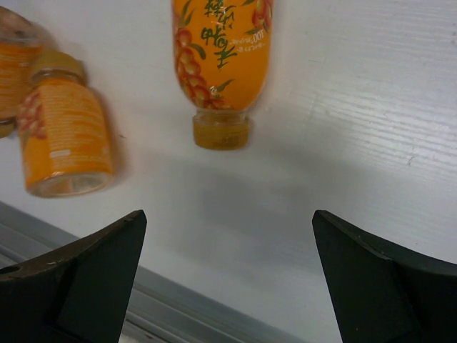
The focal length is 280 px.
Q: Suppose wrapping paper unrolled sideways across the frame reached the bottle located at (223, 36) first and the cap located at (51, 60) second. Which edge, left or right, did it start at?
A: right
Q: Which direction, right or left, do you sweep the cap located at (51, 60) to get it farther from the gripper, as the camera sees it?
A: left
